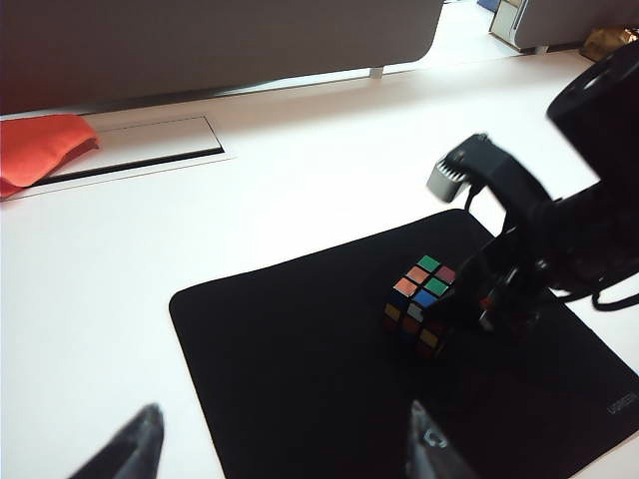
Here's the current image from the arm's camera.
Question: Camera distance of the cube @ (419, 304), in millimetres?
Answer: It's about 376 millimetres away.

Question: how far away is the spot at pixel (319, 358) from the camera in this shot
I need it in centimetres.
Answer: Roughly 39.6 centimetres.

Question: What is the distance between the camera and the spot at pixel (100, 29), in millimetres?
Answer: About 546 millimetres from the camera.

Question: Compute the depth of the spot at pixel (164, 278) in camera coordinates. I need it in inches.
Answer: About 17.4 inches.

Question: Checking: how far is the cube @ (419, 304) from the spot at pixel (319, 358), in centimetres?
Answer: 10.0 centimetres or so.

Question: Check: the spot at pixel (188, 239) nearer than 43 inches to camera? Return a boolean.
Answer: True

